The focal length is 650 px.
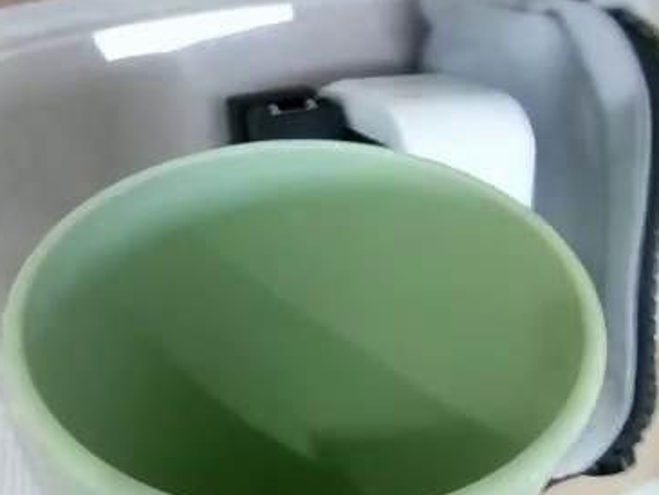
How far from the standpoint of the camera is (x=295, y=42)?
23.9cm

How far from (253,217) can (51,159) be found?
0.13 meters

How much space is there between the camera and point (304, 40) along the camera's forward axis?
0.24 meters

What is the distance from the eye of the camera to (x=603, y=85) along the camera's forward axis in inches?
7.54

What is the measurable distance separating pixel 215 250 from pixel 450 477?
0.219 ft

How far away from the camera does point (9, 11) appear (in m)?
0.13

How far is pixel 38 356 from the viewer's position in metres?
0.08

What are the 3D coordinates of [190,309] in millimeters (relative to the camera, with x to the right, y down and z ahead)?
(-27, 12, 124)

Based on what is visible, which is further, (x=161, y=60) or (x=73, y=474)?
(x=161, y=60)

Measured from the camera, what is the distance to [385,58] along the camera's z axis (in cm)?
25.6

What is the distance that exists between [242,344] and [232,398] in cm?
1.4

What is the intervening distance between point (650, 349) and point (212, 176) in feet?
0.61

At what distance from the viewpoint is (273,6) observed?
22.9 cm

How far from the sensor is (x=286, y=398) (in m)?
0.14

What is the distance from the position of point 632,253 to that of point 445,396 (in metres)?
0.12

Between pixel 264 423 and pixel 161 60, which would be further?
pixel 161 60

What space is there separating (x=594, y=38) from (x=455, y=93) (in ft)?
0.16

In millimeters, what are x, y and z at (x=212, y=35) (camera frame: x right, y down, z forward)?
(-40, -77, 224)

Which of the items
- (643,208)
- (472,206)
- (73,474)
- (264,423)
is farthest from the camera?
(643,208)

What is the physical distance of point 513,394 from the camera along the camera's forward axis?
109 millimetres

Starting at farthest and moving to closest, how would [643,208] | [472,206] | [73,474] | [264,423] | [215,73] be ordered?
1. [215,73]
2. [643,208]
3. [264,423]
4. [472,206]
5. [73,474]

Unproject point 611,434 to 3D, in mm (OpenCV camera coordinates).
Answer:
(113, 70, 235)

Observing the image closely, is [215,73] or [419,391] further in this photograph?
[215,73]
